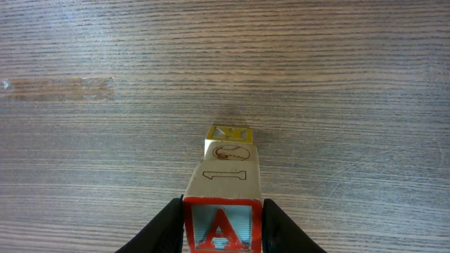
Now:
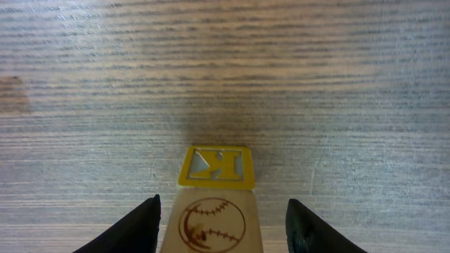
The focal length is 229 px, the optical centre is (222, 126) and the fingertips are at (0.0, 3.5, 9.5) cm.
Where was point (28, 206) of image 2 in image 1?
[94, 170]
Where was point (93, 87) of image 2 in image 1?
[154, 85]
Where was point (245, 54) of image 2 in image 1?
[247, 67]
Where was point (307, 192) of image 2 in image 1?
[290, 164]
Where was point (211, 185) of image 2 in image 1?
[224, 140]
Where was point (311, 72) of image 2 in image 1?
[287, 78]
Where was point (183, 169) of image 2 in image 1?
[208, 134]
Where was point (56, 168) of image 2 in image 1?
[120, 140]
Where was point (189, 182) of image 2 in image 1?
[213, 138]
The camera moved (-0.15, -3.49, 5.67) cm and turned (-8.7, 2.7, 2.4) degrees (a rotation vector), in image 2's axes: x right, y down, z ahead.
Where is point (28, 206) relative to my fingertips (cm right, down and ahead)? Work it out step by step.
In image 1: (94, 170)
Lens distortion: small
Corrected for the turn = (94, 170) rotated by (8.7, -2.7, -2.4) degrees = (83, 141)
Parallax in y = 141 - 206 = -65 px
Pixels from centre = 141 - 126 = 15 px
Depth = (focal length · move down - pixels from centre · move ahead) / parallax = (229 · (-3.49) - 15 · 5.67) / (-65) = (-799.21 - 85.05) / (-65) = -884.26 / (-65) = 13.6 cm
Right of the camera ≈ -11.7 cm
Down from the camera ≈ 4.9 cm
Offset = (right, down, depth) - fingertips = (-11.7, 4.9, 13.6) - (0.0, 3.5, 9.5) = (-11.7, 1.4, 4.1) cm
Between the fingers? no
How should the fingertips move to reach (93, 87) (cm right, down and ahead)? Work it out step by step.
In image 1: (154, 85)
Lens distortion: small
Corrected for the turn = (154, 85) rotated by (8.7, -2.7, -2.4) degrees = (137, 50)
Parallax in x = 137 - 93 = 44 px
Pixels from centre = 137 - 222 = -85 px
Depth = (focal length · move right - pixels from centre · move ahead) / parallax = (229 · (-0.15) - (-85) · 5.67) / 44 = (-34.35 - (-481.95)) / 44 = 447.6 / 44 = 10.2 cm
Right of the camera = (x - centre x) · depth / focal length = (93 - 222) · 10.2 / 229 = -5.7 cm
Down from the camera = (y - centre y) · depth / focal length = (87 - 126) · 10.2 / 229 = -1.7 cm
Offset = (right, down, depth) - fingertips = (-5.7, -1.7, 10.2) - (0.0, 3.5, 9.5) = (-5.7, -5.2, 0.7) cm
Between the fingers? no
